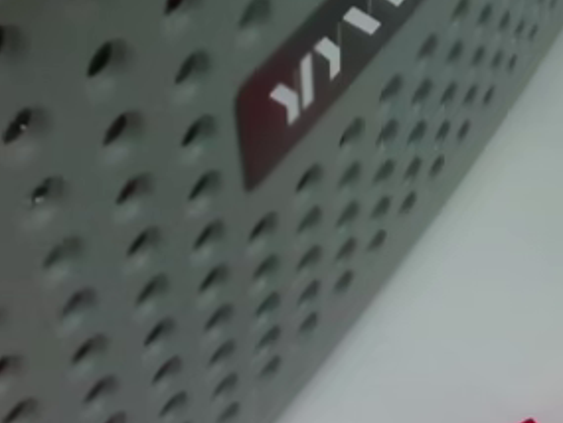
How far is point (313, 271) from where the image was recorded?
18.7 cm

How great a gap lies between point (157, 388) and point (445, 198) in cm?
10.0

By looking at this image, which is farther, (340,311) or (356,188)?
(340,311)

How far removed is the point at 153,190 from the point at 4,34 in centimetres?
3.6

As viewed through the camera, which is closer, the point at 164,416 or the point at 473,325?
the point at 164,416

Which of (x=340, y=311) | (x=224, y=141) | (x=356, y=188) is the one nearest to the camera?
(x=224, y=141)

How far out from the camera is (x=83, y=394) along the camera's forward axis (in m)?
0.14

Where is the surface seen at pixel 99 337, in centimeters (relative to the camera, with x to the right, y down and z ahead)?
(-2.1, 1.4, 14.0)

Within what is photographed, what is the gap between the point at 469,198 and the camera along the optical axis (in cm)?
26.2

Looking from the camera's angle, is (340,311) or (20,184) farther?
(340,311)

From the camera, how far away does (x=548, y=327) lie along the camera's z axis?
0.801ft

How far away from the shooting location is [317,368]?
8.83 inches

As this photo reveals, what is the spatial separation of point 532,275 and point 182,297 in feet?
0.39

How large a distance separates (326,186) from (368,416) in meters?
0.07

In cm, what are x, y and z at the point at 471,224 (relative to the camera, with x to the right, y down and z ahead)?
(4.1, 0.3, 25.8)

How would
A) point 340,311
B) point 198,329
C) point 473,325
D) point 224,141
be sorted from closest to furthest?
point 224,141 → point 198,329 → point 340,311 → point 473,325

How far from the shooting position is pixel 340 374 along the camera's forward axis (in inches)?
9.37

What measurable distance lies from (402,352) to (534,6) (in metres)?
0.07

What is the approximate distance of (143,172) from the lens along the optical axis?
4.98 inches

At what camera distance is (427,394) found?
23.6 cm

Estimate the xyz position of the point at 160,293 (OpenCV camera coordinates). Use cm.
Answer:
(-1.4, 1.0, 14.6)

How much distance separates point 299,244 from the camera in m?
0.18
